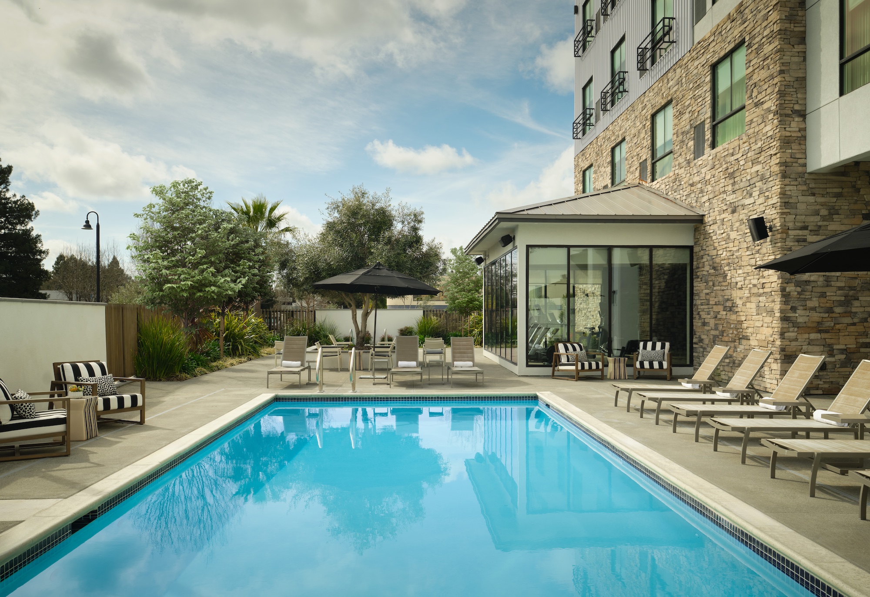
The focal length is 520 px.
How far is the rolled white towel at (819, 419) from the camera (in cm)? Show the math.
Edges: (813, 414), (848, 423)
Physical size ≈ 35.0 cm
Size in pixels = √((848 − 813)² + (423 − 414)²) = 36 px
Depth = focal length × physical size / size in pixels = 520 × 35.0 / 36 = 505.6 cm
